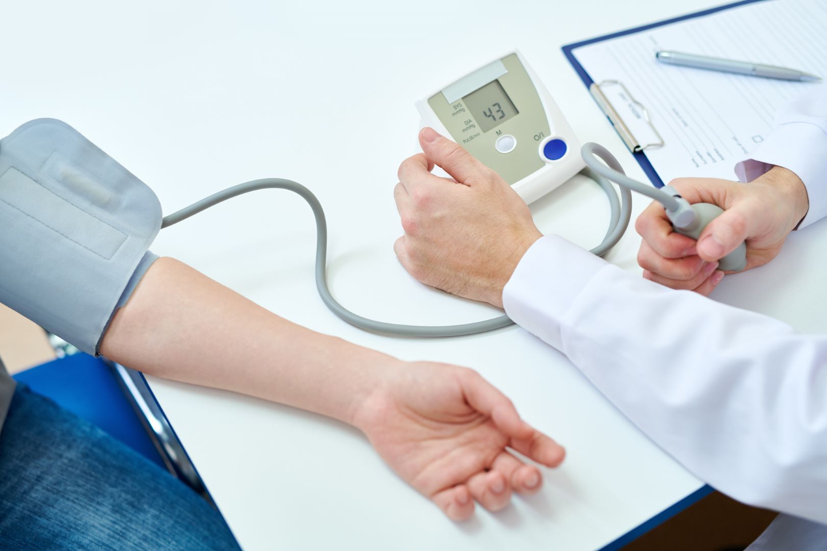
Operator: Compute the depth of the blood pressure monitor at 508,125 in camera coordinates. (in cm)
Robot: Around 76.2 centimeters
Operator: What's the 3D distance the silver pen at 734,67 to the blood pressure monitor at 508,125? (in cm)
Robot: Around 23.8 centimeters
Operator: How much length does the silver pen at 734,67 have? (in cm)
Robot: Around 15.1 centimeters
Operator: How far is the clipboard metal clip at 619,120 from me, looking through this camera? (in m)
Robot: Around 0.811 meters
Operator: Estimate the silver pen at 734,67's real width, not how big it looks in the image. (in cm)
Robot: Around 1.1 centimeters
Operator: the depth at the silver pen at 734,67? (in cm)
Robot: Around 84.5 centimeters
